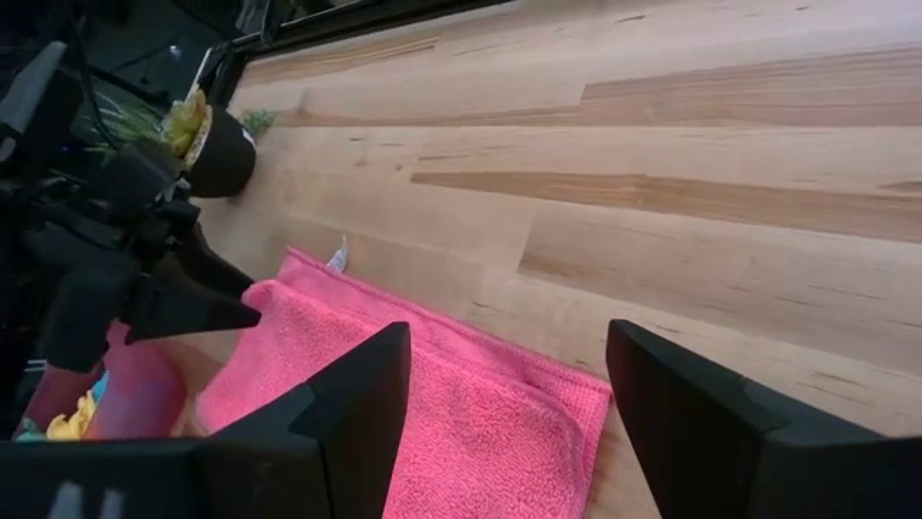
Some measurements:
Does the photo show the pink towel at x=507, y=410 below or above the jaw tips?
Below.

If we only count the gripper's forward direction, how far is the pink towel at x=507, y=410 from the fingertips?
Approx. 95mm.

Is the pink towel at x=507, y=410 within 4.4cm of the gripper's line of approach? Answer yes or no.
No.

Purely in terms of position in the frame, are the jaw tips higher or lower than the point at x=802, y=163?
Lower.

